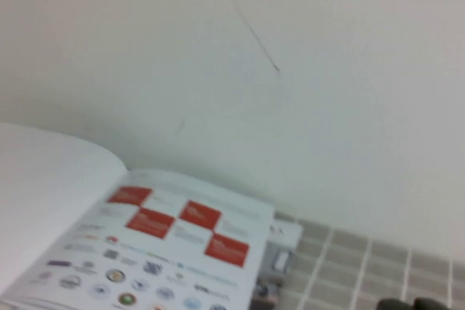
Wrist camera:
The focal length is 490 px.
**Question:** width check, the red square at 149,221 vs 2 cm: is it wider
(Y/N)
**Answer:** Y

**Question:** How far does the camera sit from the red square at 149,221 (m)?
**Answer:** 0.574

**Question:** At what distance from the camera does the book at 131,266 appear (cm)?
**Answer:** 50.0

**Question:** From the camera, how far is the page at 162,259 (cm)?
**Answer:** 52.0

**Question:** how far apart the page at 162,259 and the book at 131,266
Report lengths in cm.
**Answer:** 3.6

